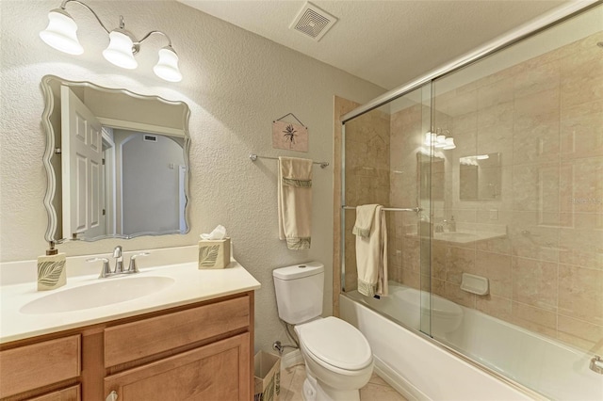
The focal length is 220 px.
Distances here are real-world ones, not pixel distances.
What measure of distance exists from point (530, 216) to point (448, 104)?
939 mm

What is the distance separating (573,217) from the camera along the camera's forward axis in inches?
49.4

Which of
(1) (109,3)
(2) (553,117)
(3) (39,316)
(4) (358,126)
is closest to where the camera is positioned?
(3) (39,316)

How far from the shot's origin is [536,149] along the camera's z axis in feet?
4.57

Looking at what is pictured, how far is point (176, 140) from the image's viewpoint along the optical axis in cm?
129

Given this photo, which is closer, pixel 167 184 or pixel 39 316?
pixel 39 316

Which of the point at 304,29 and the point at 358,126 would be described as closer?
the point at 304,29

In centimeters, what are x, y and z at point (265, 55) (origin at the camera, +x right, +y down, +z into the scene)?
(-25, -102, 156)

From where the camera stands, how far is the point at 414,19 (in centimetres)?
139

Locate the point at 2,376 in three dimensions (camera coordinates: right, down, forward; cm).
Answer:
(-79, 47, 59)

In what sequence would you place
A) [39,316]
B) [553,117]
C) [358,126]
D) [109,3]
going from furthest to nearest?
[358,126], [553,117], [109,3], [39,316]

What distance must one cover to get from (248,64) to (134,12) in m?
0.62

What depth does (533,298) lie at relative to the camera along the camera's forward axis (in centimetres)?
140

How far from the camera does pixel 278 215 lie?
1604 mm

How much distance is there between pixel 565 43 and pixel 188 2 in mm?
2086

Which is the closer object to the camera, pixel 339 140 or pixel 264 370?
pixel 264 370

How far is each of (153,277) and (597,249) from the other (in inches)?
90.6

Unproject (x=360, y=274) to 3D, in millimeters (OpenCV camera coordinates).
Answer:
(457, 574, 1726)

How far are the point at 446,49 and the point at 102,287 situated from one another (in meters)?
2.58

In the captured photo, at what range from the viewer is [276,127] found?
5.25ft

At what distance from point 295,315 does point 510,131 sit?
1929 mm

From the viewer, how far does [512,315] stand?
1.47 metres

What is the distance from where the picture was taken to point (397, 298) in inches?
69.9
